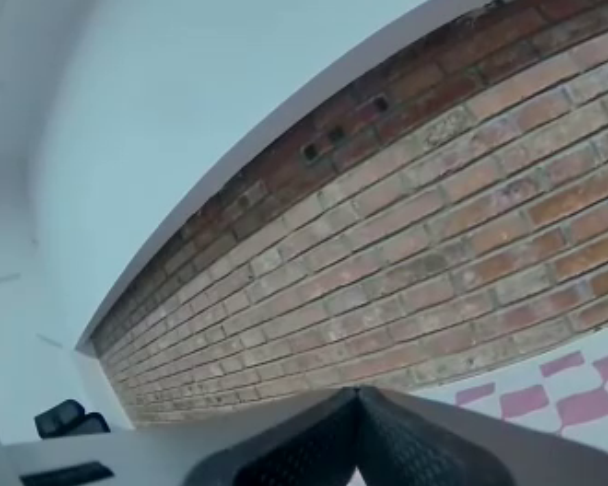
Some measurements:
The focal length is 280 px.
Pick the nearer of the spot at pixel (516, 348) and the spot at pixel (236, 172).
[A] the spot at pixel (236, 172) [B] the spot at pixel (516, 348)
[B] the spot at pixel (516, 348)
Please estimate how far the spot at pixel (236, 172) lies from the spot at pixel (374, 278).
[A] 91.6 centimetres [B] 42.9 centimetres [C] 195.3 centimetres [D] 20.1 centimetres
[B] 42.9 centimetres
What's the range from the camera to the spot at pixel (330, 155)?
[A] 90.5 centimetres [B] 61.3 centimetres
[B] 61.3 centimetres
How do the spot at pixel (374, 278) and the spot at pixel (422, 120) compare, which is closer to the camera?
[A] the spot at pixel (374, 278) [B] the spot at pixel (422, 120)
[B] the spot at pixel (422, 120)
The spot at pixel (419, 356) to the spot at pixel (516, 348), how far?
[A] 11.8 centimetres [B] 21.4 centimetres
[B] 21.4 centimetres
How far from the camera would you say the spot at pixel (420, 102) is?
[A] 224.7 centimetres [B] 22.8 centimetres [C] 48.9 centimetres [D] 104.8 centimetres
[C] 48.9 centimetres
Estimate depth: the spot at pixel (419, 356).
[A] 55.8 centimetres [B] 90.7 centimetres
[A] 55.8 centimetres
